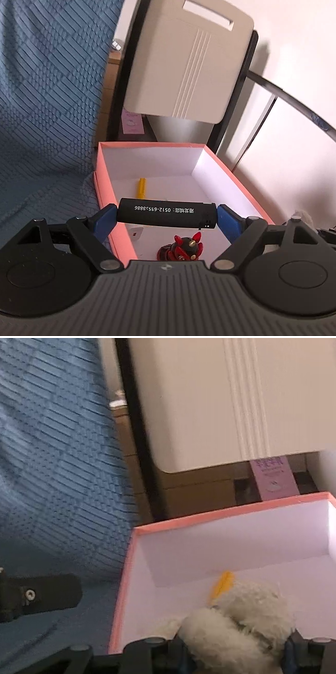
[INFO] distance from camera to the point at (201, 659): 3.9 inches
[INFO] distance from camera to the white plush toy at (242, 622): 4.1 inches
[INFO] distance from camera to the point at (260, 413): 16.5 inches
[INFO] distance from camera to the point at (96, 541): 20.4 inches
